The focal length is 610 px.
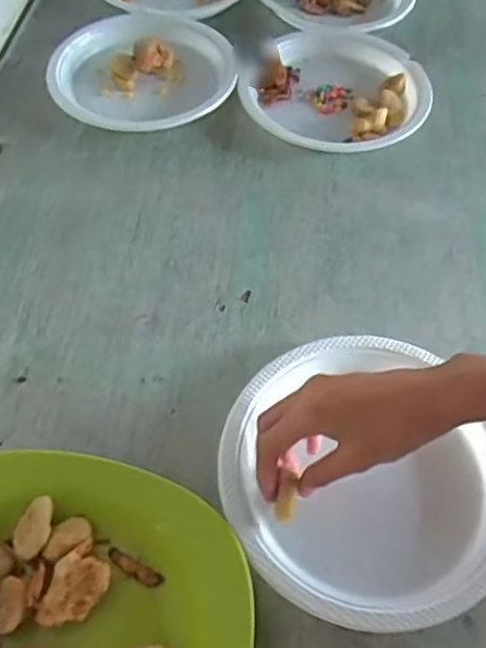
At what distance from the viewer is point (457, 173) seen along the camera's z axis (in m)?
0.626

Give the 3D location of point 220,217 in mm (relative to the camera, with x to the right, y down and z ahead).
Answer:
(-22, -104, 595)

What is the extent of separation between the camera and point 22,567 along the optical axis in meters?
0.403

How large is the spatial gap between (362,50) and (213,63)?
17.6cm

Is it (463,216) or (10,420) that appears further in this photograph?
(463,216)

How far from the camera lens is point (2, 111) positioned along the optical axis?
0.665 m

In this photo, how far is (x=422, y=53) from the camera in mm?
713

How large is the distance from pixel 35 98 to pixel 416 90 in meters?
0.418

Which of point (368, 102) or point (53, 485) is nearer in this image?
point (53, 485)

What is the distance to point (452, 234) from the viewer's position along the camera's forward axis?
1.906 feet

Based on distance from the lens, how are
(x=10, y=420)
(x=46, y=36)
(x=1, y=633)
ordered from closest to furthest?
(x=1, y=633) < (x=10, y=420) < (x=46, y=36)

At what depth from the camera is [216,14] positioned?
2.427ft

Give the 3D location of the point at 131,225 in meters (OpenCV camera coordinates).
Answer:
(-0.105, -0.092, 0.579)

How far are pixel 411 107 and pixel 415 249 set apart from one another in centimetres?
18.8

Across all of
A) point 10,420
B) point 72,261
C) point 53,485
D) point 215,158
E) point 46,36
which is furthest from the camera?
point 46,36

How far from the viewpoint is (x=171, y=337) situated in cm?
51.4

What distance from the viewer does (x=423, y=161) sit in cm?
62.4

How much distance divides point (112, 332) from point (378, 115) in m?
0.356

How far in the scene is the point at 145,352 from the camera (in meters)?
0.504

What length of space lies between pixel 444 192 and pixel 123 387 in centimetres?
37.0

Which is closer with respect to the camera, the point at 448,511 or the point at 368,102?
the point at 448,511

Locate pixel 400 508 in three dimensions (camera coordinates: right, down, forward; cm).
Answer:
(11.7, 13.7, 45.6)

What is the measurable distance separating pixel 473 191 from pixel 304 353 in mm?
277
